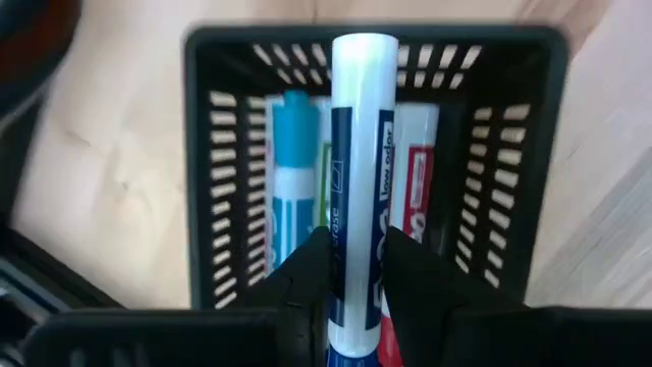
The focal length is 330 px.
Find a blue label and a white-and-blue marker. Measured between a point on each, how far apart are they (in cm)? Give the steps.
Blue label: pixel (340, 113), depth ≈ 8.8 cm
White-and-blue marker: pixel (365, 51), depth ≈ 8.3 cm
Offset across the image ≈ 1.6 cm
Depth offset = 8.8 − 8.3 = 0.5 cm
Distance = √(offset across the image² + depth offset²) = √(1.6² + 0.5²) = 1.7 cm
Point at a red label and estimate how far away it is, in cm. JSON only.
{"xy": [422, 153], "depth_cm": 12.9}
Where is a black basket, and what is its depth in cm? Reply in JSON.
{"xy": [496, 91], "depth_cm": 11.2}
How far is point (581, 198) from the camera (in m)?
0.136
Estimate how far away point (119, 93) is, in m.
0.174
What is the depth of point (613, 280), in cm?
13.9
